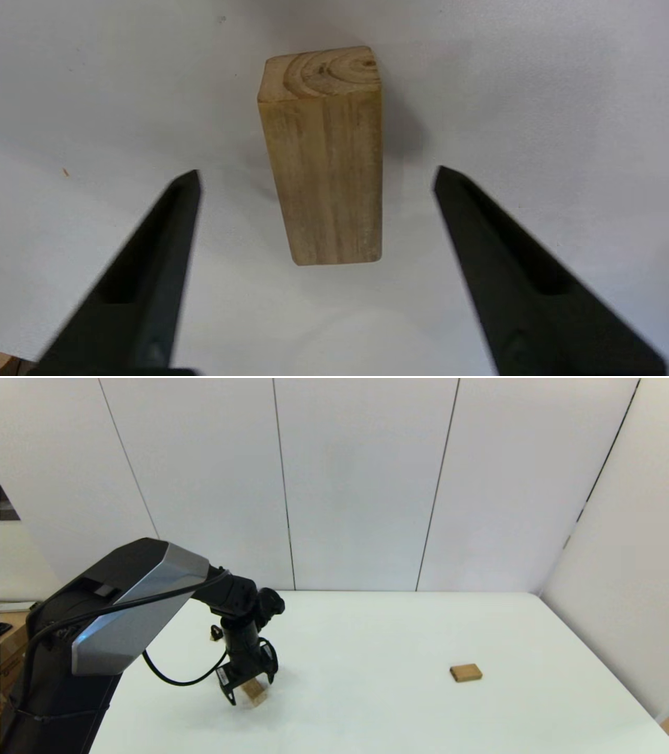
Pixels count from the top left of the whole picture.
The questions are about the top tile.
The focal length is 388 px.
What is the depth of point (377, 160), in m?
0.101
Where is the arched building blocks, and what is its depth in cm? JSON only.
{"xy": [325, 157], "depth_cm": 10.0}
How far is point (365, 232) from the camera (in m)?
0.116
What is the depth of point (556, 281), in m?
0.079
